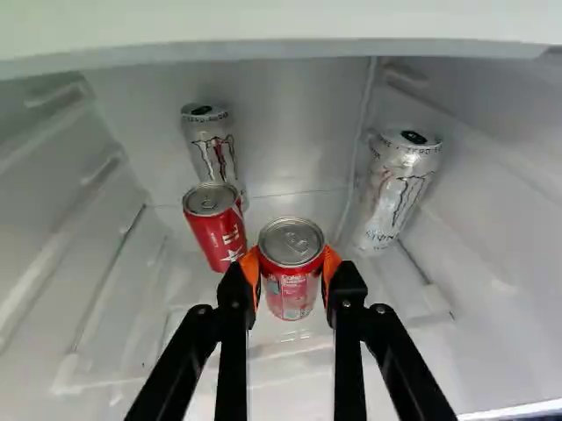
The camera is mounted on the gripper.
The distance between the camera and the point at <133, 94> comes out to 26cm.
The distance between the camera and the point at <236, 393> comes out to 8cm.
The distance between the camera and the point at <495, 217> comes out to 17cm.
The distance between the camera and the point at <313, 111> comes out to 30cm.
The distance between the camera and the point at <342, 308> comes out to 12cm.
